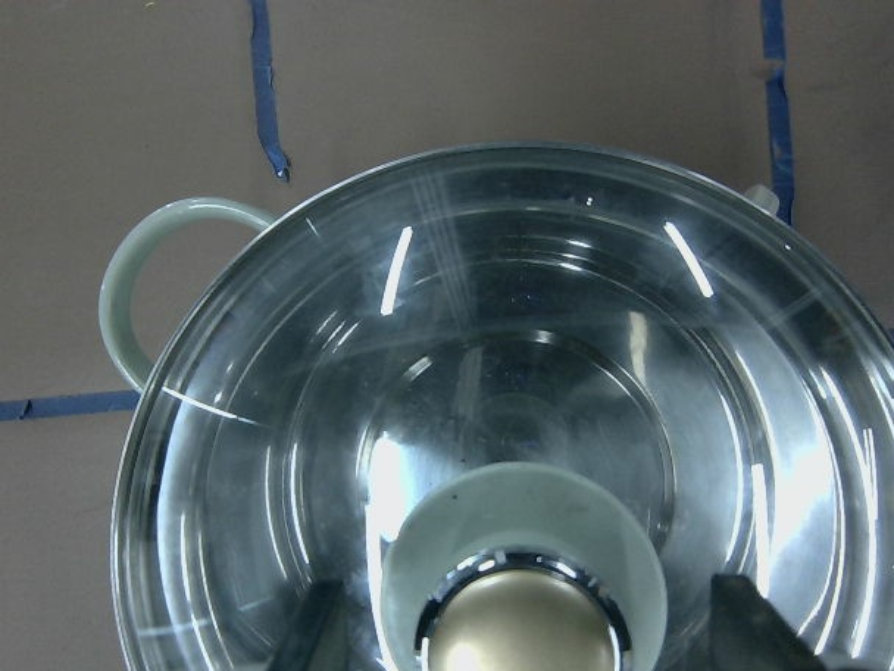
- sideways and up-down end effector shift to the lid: right: 3.2 inches, up: 1.2 inches
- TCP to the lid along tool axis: 3.8 inches
